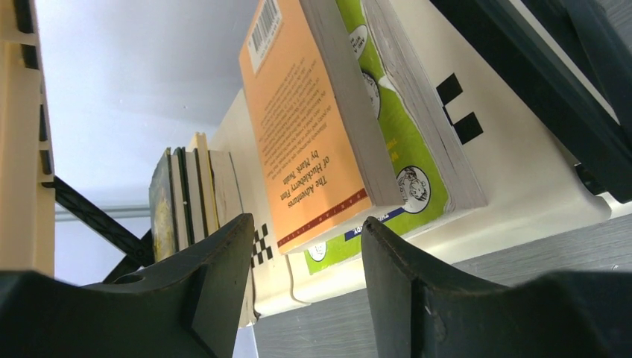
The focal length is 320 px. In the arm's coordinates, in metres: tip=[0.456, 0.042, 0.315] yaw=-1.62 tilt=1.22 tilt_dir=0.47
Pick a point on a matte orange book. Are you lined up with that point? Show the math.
Matte orange book: pixel (330, 180)
Spot straight below the gripper: (345, 220)
Error right in the picture ≈ -0.010 m
Error up in the picture ≈ 0.021 m
Picture right, in the arm's axes = (cos(yaw), sin(yaw)) = (cos(-1.62), sin(-1.62)) = (-0.049, -0.999)
Picture up, in the arm's axes = (-sin(yaw), cos(yaw)) = (0.999, -0.049)
Move = error right · picture right + error up · picture up = -0.010 · (-0.049, -0.999) + 0.021 · (0.999, -0.049) = (0.021, 0.009) m
Target = tip + move = (0.456, 0.042) + (0.021, 0.009) = (0.477, 0.051) m
Length of the move = √(0.021² + 0.009²) = 0.023 m
Lined up (within 0.02 m)? 0.023 ≥ 0.02, so no
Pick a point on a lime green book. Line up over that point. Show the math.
Lime green book: pixel (440, 189)
Spot straight below the gripper: (345, 220)
Error right in the picture ≈ 0.042 m
Error up in the picture ≈ 0.014 m
Picture right, in the arm's axes = (cos(yaw), sin(yaw)) = (cos(-1.62), sin(-1.62)) = (-0.049, -0.999)
Picture up, in the arm's axes = (-sin(yaw), cos(yaw)) = (0.999, -0.049)
Move = error right · picture right + error up · picture up = 0.042 · (-0.049, -0.999) + 0.014 · (0.999, -0.049) = (0.012, -0.043) m
Target = tip + move = (0.456, 0.042) + (0.012, -0.043) = (0.468, -0.001) m
Length of the move = √(0.012² + (-0.043)²) = 0.045 m
Lined up to begin with (within 0.02 m)? 0.045 ≥ 0.02, so no
